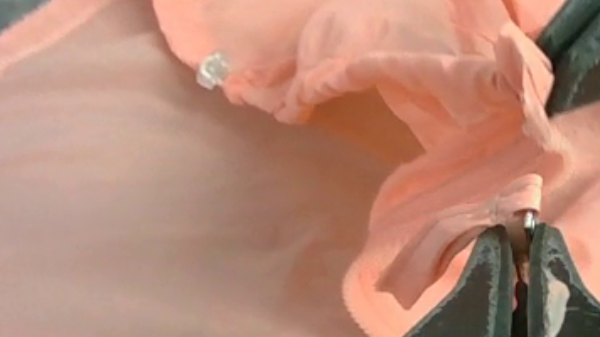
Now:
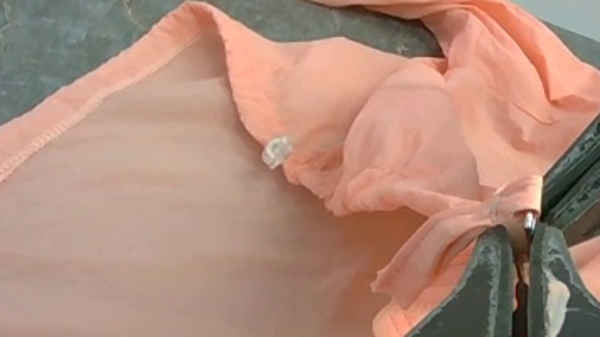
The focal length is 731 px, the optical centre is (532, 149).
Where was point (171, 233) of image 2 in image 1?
[89, 217]
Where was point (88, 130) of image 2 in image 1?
out of view
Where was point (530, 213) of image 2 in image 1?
moved
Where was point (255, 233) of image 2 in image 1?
[189, 209]
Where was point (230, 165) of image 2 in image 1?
[157, 135]
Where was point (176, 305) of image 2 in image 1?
[97, 299]
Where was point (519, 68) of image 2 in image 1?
out of view
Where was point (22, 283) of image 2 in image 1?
out of view
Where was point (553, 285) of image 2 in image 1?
on the gripper
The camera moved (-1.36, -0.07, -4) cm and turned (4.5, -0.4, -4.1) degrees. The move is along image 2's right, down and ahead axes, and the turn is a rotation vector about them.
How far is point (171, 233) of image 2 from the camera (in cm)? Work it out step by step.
Same point in image 1: (89, 217)
Lens distortion: small
Without the rotation = (89, 217) rotated by (-4.5, 0.4, 4.1) degrees = (86, 243)
Disparity in x = 86 - 171 = -85 px
Pixels from centre = 86 - 532 = -446 px
Depth = (focal length · move right - pixels from centre · move ahead) / disparity = (731 · (-1.36) - (-446) · (-4)) / (-85) = (-994.16 - 1784) / (-85) = -2778.16 / (-85) = 32.7 cm
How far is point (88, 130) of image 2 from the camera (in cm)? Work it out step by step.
Same point in image 1: out of view, so can't triangulate
Depth by eye ≈ 34.7 cm
